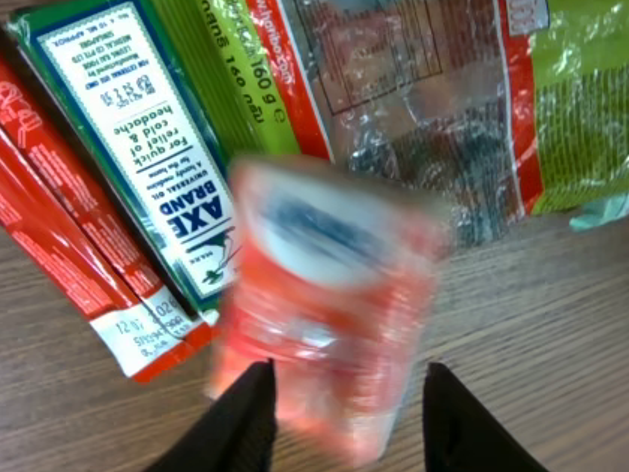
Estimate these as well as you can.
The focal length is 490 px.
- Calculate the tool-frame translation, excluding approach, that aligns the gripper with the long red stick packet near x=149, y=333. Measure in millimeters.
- Left: 67 mm / down: 34 mm.
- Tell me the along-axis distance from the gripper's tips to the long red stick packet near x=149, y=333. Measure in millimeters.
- 57 mm.
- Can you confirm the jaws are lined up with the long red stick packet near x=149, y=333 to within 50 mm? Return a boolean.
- False
